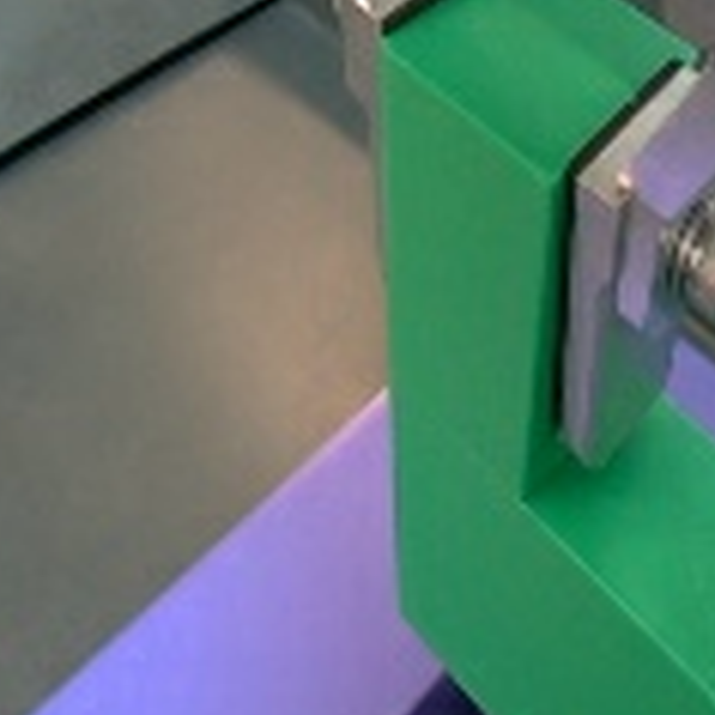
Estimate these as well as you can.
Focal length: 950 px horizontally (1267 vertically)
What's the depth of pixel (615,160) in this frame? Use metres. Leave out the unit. 0.113
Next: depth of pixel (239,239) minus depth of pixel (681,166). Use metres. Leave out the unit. 0.295
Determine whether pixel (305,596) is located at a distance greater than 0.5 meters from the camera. No
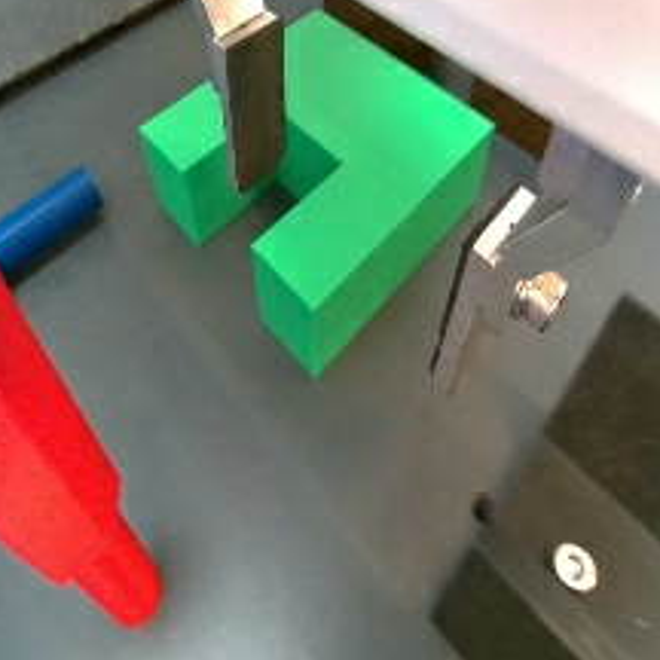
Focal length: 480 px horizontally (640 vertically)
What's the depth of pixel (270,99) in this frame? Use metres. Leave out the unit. 0.161
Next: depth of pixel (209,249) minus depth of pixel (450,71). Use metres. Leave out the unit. -0.062
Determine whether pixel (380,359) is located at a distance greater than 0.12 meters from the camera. Yes
